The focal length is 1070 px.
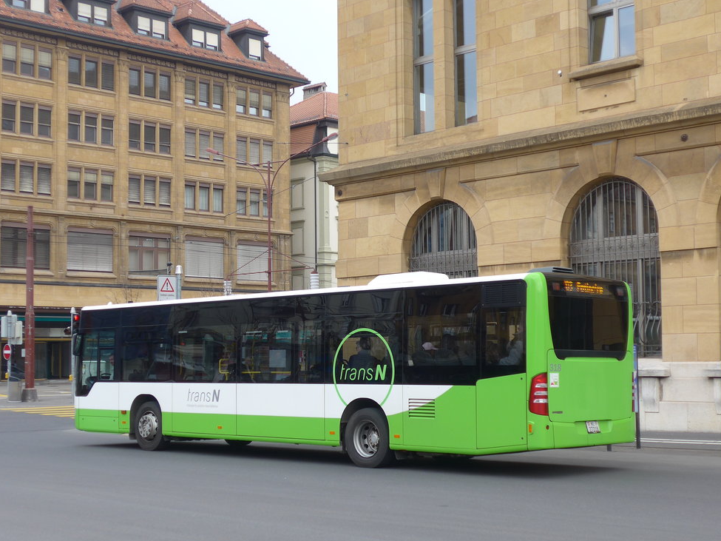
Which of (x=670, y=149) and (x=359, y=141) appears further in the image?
(x=359, y=141)

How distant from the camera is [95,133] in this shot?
2301 inches

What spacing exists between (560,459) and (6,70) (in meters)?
45.6

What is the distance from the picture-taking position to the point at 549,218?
22128 millimetres

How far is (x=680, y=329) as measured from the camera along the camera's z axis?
20227mm

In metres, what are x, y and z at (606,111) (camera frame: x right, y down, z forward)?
(4.89, -3.15, 21.39)

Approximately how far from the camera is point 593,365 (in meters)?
14.5

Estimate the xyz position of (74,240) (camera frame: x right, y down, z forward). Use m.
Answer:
(-15.26, -1.62, 56.83)

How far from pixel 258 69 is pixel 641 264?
4703 centimetres

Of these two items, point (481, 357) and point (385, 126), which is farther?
point (385, 126)

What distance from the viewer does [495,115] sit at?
76.5 ft

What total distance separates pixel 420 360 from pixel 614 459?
3.89 m

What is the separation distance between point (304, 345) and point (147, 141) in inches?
1812

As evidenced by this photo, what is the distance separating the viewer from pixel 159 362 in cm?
1901

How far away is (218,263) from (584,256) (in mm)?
42600

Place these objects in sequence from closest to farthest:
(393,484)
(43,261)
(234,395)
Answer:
(393,484) < (234,395) < (43,261)

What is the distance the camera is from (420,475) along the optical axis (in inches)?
572

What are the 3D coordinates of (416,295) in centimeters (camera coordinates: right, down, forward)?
(80, 36, 1522)

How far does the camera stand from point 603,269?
71.6ft

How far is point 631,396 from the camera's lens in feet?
49.8

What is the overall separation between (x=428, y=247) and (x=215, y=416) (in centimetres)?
872

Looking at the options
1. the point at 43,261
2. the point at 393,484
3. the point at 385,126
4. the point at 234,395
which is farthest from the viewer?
the point at 43,261

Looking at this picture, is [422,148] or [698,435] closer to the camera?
[698,435]
